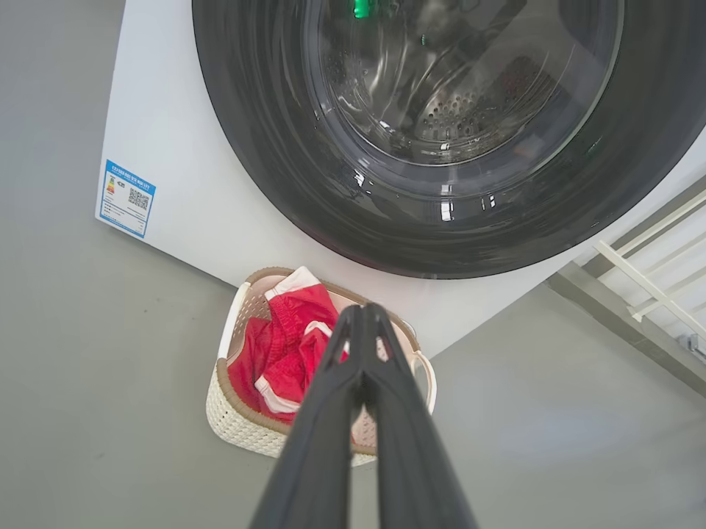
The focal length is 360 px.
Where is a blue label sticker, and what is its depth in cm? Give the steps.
Position in the image: (129, 192)
Endpoints: (102, 193), (151, 205)
Size in pixels = sqrt((151 - 102)^2 + (205 - 193)^2) = 50 px
True size: about 7.0 cm
Depth = focal length * true size / size in pixels = 360 * 7.0 / 50 = 50.4 cm
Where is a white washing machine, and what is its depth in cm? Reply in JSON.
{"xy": [409, 145], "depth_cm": 43.9}
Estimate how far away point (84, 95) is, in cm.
61.1
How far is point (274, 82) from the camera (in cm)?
37.4
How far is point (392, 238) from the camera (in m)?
0.457
